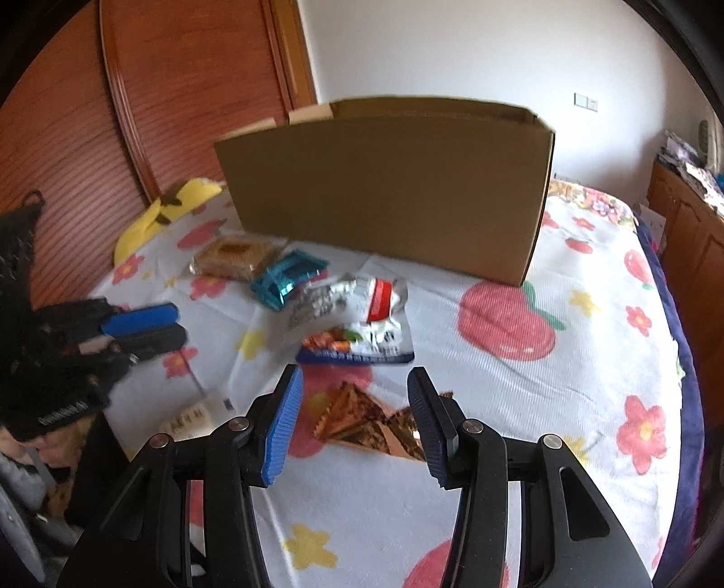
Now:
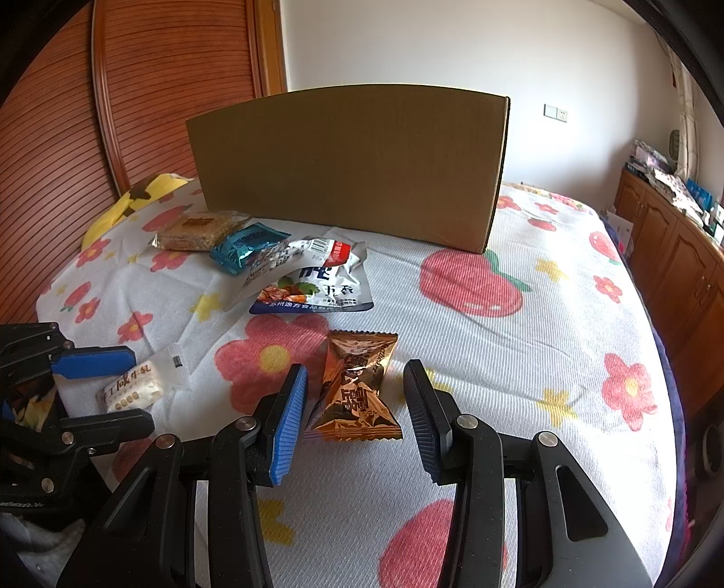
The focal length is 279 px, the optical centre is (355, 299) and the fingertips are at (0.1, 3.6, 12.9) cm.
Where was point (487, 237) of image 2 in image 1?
[526, 270]
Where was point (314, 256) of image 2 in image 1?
[357, 307]
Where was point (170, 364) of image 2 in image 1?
[222, 408]
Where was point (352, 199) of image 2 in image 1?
[391, 230]
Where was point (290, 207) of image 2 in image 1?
[328, 233]
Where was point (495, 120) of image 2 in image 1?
[539, 158]
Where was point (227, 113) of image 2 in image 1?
[258, 139]
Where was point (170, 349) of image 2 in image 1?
[220, 391]
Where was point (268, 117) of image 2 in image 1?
[300, 145]
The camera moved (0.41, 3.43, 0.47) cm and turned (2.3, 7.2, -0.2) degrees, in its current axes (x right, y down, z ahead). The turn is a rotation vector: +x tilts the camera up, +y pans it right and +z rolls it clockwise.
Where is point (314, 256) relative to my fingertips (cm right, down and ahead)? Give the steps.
In image 1: (357, 307)
Lens distortion: small
With the camera's turn undone = (357, 307) rotated by (-2.3, -7.2, 0.2) degrees = (322, 318)
Shift in y = 318 - 256 = 62 px
Pixels from centre = 318 - 299 = 19 px
Depth = (focal length · move down - pixels from centre · move ahead) / shift = (279 · 3.43 - 19 · 0.47) / 62 = (956.97 - 8.93) / 62 = 948.04 / 62 = 15.3 cm
Right of the camera = (x - centre x) · depth / focal length = (314 - 355) · 15.3 / 279 = -2.2 cm
Down from the camera = (y - centre y) · depth / focal length = (256 - 299) · 15.3 / 279 = -2.4 cm
Offset = (right, down, depth) - fingertips = (-2.2, -2.4, 15.3) - (0.1, 3.6, 12.9) = (-2.3, -6.0, 2.4) cm
Would the fingertips close on that exact spot? no
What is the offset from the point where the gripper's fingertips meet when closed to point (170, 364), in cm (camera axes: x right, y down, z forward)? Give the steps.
In image 1: (222, 408)
Lens distortion: too large to triangulate
Depth ≈ 12.6 cm
Right of the camera ≈ -10.2 cm
Down from the camera ≈ 3.6 cm
Offset = (right, down, depth) - fingertips = (-10.2, 3.6, 12.6) - (0.1, 3.6, 12.9) = (-10.3, 0.0, -0.3) cm
Would the fingertips close on that exact spot? no
